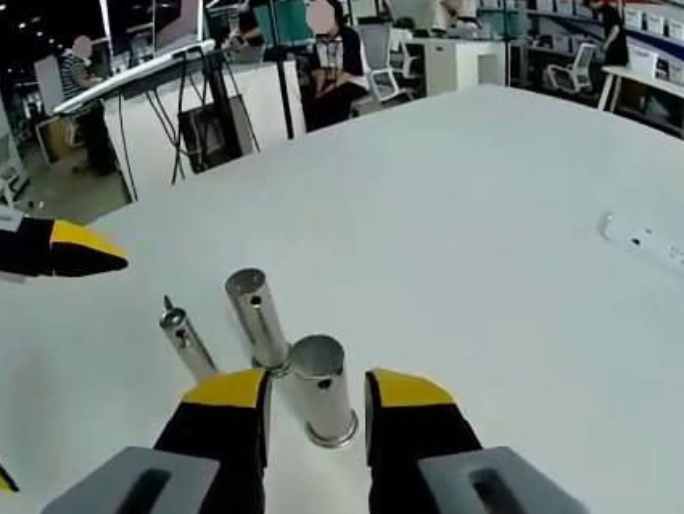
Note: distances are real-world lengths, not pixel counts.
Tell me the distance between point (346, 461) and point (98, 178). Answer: 376.3 cm
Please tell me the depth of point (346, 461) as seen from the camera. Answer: 13.9 cm
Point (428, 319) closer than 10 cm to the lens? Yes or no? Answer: no
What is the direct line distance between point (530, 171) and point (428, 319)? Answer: 26.8 cm
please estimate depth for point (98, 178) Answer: 280.6 cm
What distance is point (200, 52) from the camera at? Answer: 38.2 cm
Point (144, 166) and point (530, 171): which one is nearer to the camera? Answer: point (530, 171)
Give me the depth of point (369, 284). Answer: 23.7 cm
